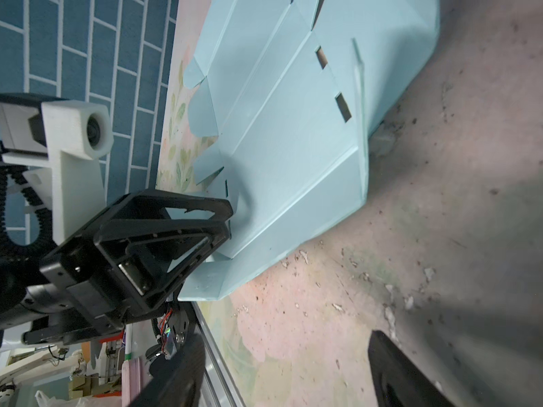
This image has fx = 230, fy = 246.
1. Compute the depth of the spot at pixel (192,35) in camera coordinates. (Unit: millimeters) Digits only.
391
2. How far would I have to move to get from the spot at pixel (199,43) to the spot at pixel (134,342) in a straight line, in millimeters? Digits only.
670
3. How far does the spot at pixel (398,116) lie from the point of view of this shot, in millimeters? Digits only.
112
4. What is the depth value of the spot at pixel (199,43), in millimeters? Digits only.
344
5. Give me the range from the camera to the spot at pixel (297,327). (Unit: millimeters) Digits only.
157
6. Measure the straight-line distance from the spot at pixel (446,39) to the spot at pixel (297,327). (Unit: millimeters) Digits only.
168
